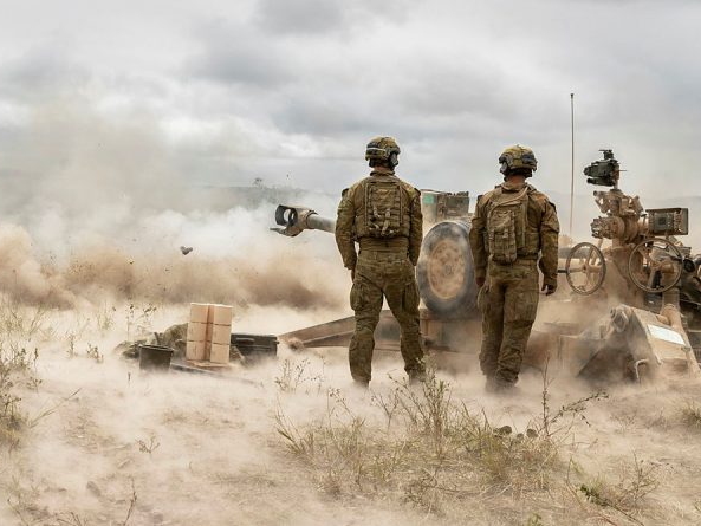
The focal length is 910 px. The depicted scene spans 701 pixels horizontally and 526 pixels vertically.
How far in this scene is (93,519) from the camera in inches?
171

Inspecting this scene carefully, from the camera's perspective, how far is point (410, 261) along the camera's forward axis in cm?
762

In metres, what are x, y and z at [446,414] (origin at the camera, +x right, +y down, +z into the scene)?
(0.62, 0.97, 5.83)

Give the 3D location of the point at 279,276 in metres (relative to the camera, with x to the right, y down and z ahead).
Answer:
(-1.36, 0.25, 17.32)

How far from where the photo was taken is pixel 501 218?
24.2ft

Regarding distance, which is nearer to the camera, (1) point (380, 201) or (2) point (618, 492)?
(2) point (618, 492)

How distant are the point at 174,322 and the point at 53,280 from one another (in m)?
2.99

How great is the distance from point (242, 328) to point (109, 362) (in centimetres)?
587

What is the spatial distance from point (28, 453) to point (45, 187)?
1751 centimetres

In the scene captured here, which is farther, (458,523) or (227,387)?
(227,387)

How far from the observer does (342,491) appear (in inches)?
189

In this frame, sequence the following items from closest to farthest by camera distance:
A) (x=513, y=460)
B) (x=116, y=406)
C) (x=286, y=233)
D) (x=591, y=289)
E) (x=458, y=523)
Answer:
(x=458, y=523)
(x=513, y=460)
(x=116, y=406)
(x=591, y=289)
(x=286, y=233)

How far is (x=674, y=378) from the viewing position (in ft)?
24.4

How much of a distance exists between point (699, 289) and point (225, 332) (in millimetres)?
4996

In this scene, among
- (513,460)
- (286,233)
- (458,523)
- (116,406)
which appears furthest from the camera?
(286,233)

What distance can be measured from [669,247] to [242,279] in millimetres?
9835

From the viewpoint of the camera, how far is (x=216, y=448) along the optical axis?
5.51m

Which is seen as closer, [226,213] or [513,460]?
[513,460]

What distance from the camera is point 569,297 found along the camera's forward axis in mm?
9379

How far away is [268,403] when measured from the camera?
683cm

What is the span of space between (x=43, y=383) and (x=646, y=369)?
4756 mm

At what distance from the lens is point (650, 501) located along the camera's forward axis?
15.9 feet

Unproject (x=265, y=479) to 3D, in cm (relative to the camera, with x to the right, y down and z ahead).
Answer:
(-47, 119, 497)
